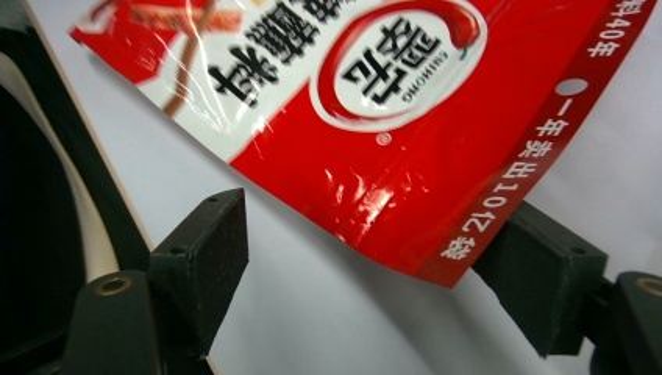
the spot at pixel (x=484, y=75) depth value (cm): 13.4
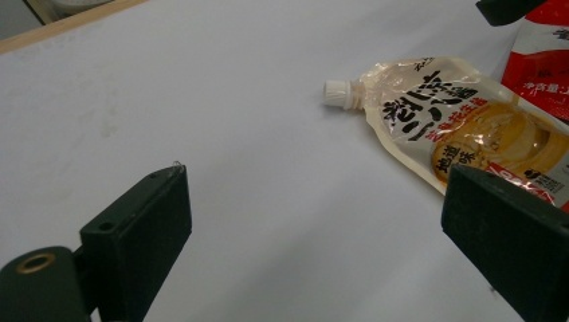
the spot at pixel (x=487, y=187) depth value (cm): 7.6
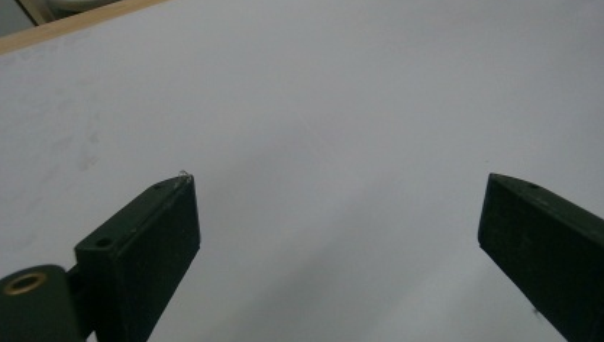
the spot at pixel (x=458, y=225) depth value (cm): 16.3
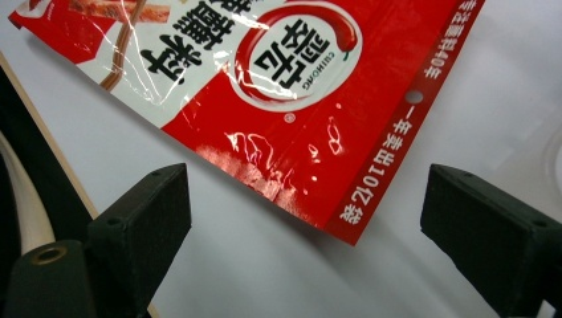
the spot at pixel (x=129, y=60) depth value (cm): 14.7
